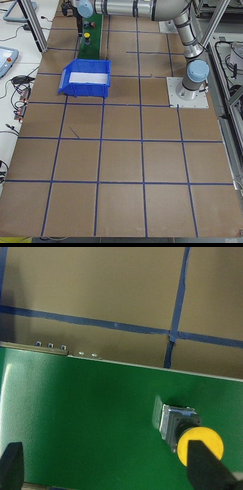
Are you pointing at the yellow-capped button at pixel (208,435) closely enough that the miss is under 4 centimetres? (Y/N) N
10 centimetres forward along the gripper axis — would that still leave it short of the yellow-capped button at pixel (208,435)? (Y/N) N
